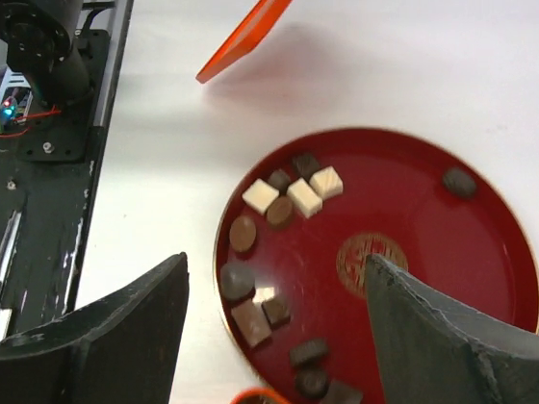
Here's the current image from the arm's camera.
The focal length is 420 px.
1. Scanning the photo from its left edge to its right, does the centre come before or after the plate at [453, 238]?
before
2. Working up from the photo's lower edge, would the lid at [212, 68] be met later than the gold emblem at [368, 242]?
yes
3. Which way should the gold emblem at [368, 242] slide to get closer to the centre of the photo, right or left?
left
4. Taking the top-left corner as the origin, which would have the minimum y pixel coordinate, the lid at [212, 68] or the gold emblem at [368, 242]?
the lid
